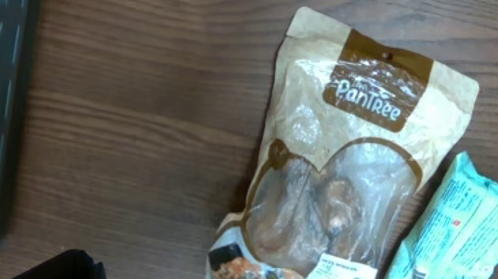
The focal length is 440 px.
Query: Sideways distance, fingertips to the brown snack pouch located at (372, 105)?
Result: About 1.8 inches to the right, I think.
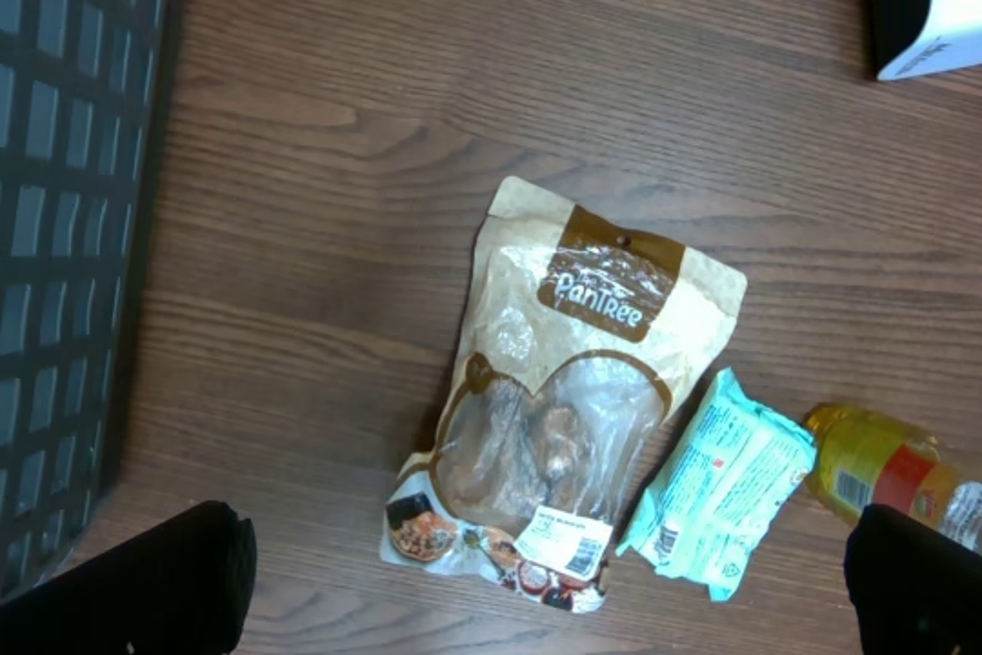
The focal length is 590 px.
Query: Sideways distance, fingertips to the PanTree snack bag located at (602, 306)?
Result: About 1.6 inches to the right, I think.
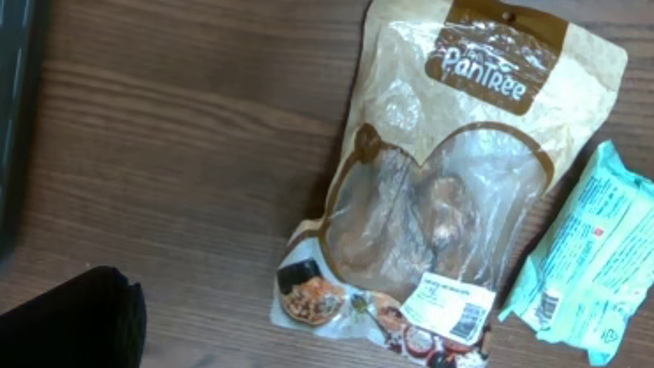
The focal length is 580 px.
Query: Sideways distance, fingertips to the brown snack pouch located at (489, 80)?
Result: About 1.8 inches to the right, I think.
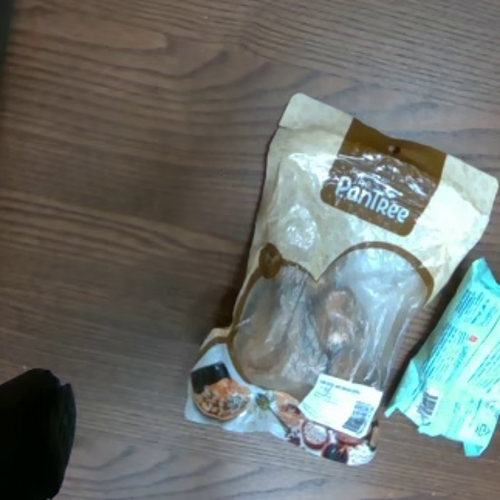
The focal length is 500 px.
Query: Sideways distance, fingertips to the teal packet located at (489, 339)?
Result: About 4.8 inches to the right, I think.
